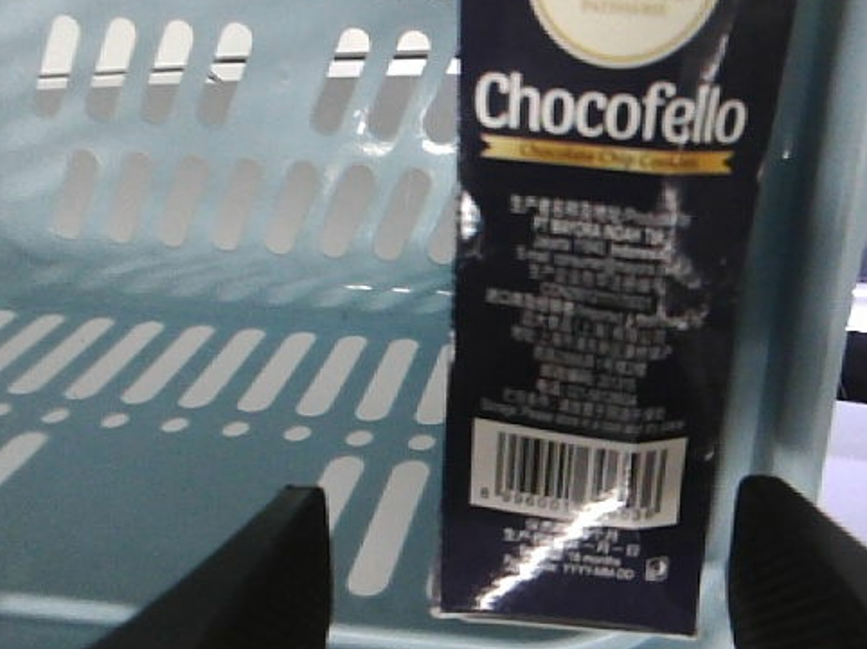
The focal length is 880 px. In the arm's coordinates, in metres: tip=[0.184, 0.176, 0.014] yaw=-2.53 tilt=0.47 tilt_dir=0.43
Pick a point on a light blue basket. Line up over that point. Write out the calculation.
Light blue basket: pixel (204, 151)
Where the gripper would land: (580, 490)
Gap right in the image ~ -0.193 m
Gap up in the image ~ 0.031 m
Image right, in the arm's axes = (cos(yaw), sin(yaw)) = (cos(-2.53), sin(-2.53)) = (-0.819, -0.574)
Image up, in the arm's axes = (-sin(yaw), cos(yaw)) = (0.574, -0.819)
Move = gap right * image right + gap up * image up = -0.193 * (-0.819, -0.574) + 0.031 * (0.574, -0.819) = (0.176, 0.085) m
New position = tip + move = (0.184, 0.176) + (0.176, 0.085) = (0.360, 0.261) m
Length of the move = sqrt(0.176**2 + 0.085**2) = 0.195 m
Lined up before the move (within 0.02 m)? 0.195 >= 0.02, so no
